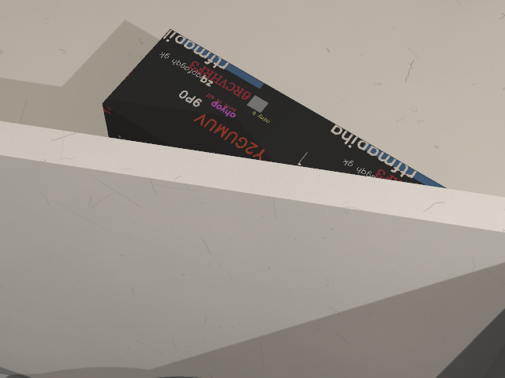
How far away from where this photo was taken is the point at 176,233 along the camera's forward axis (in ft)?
0.841

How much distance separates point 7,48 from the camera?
1.504ft

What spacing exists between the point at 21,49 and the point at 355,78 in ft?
0.478

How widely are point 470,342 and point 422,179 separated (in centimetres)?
11.4

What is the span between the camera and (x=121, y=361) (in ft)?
1.147

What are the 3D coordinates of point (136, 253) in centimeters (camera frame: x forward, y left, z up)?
(27.1, 3.0, -1.7)

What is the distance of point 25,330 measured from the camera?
33.8cm

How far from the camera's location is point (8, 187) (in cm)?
24.9

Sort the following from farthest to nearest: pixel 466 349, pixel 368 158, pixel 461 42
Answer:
pixel 461 42 → pixel 368 158 → pixel 466 349

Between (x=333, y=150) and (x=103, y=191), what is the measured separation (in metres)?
0.166

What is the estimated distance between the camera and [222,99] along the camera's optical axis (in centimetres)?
40.5

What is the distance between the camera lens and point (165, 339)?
1.062ft

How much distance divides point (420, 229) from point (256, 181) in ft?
0.124

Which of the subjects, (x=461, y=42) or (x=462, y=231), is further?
(x=461, y=42)

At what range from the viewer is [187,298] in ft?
0.958

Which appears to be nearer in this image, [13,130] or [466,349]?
[13,130]

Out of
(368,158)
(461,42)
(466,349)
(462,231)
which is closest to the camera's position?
(462,231)

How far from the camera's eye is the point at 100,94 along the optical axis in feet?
1.469

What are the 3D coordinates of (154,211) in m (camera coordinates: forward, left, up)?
(0.248, 0.023, -0.005)

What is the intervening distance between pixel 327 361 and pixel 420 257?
8.2 cm

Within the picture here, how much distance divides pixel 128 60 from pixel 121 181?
227mm

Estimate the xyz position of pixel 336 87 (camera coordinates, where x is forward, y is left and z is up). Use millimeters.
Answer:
(451, -36, 43)

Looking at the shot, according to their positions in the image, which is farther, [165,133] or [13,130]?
[165,133]
